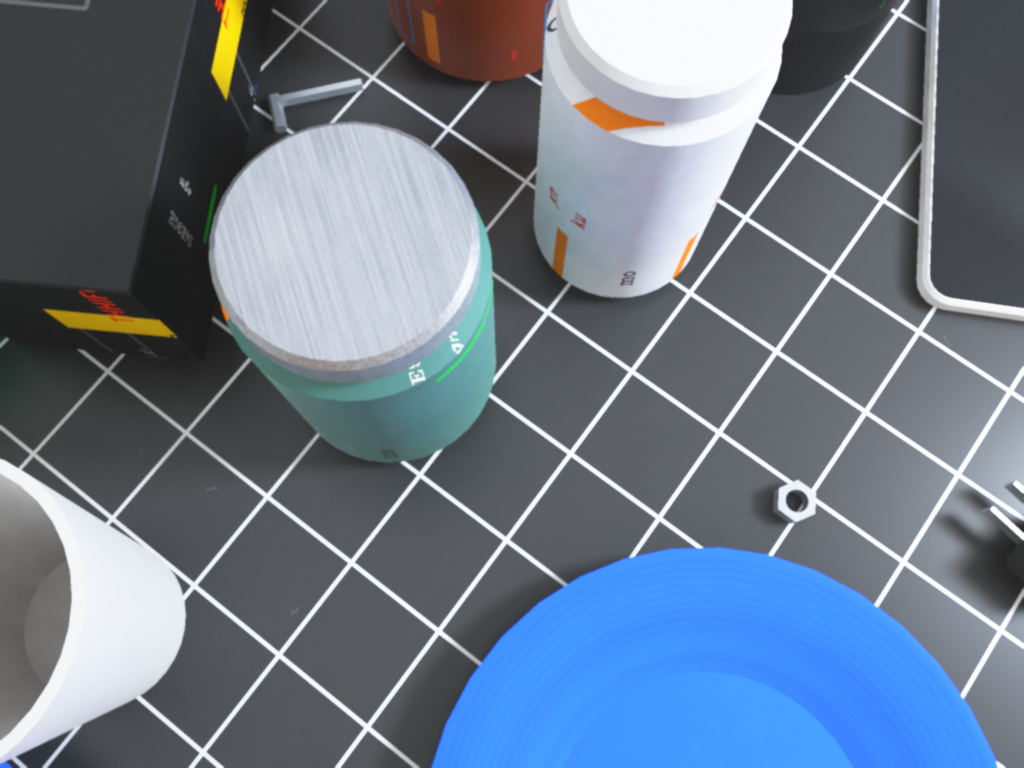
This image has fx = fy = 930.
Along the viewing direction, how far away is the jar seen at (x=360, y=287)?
232 millimeters
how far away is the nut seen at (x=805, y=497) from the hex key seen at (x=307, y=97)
245 millimeters
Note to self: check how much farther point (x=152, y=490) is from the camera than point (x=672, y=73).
109 millimeters
